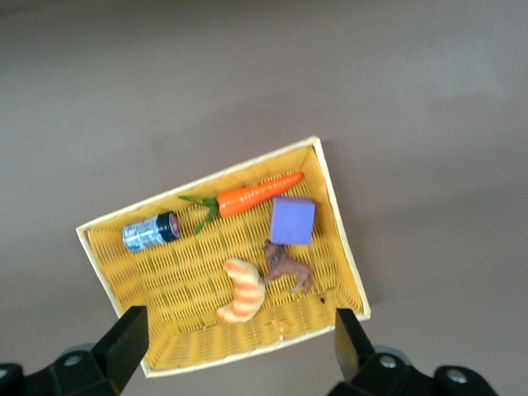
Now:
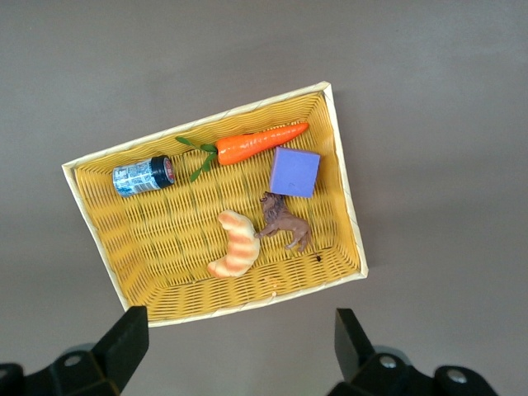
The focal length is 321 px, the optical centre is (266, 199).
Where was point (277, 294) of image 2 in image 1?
[284, 338]
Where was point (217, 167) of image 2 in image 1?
[219, 218]
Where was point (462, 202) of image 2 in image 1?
[460, 236]
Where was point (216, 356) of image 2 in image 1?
out of view
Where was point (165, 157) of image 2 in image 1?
[170, 213]
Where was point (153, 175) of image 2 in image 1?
[160, 231]
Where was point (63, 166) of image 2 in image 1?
[77, 229]
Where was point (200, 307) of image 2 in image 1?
[211, 353]
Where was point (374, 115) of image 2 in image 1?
[366, 159]
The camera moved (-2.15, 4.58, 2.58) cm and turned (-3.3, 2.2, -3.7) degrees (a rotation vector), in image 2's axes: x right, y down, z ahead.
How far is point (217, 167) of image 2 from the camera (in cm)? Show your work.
Match in image 1: (219, 218)
Lens distortion: small
Without the rotation = (219, 218) rotated by (3.3, -2.2, 3.7) degrees = (206, 196)
Parallax in y = 196 - 167 = 29 px
Pixels from centre = 196 - 199 = -3 px
Depth = (focal length · move down - pixels from centre · move ahead) / parallax = (321 · 4.58 - (-3) · 2.58) / 29 = (1470.18 - (-7.74)) / 29 = 1477.92 / 29 = 51.0 cm
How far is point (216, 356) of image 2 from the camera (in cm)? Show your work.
Match in image 1: out of view, so can't triangulate
Estimated depth ≈ 58.4 cm
